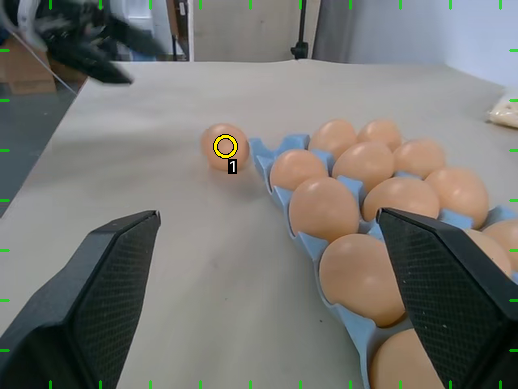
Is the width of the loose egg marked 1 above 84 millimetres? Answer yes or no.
no
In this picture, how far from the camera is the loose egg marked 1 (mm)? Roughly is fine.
283 millimetres
